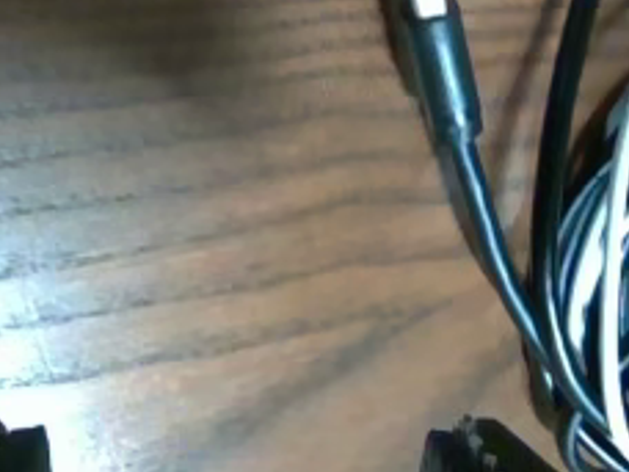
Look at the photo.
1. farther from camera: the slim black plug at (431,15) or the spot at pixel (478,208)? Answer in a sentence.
Of the slim black plug at (431,15) and the spot at pixel (478,208), the one sitting further away is the spot at pixel (478,208).
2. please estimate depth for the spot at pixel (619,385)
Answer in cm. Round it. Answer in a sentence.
The depth of the spot at pixel (619,385) is 18 centimetres.
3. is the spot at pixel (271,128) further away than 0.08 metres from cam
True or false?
true
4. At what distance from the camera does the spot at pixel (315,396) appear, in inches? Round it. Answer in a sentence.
The depth of the spot at pixel (315,396) is 6 inches.
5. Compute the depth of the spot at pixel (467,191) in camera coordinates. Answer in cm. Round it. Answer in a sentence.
The spot at pixel (467,191) lies at roughly 16 centimetres from the camera.
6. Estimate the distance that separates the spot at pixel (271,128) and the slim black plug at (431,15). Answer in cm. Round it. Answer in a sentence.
The spot at pixel (271,128) and the slim black plug at (431,15) are 3 centimetres apart.
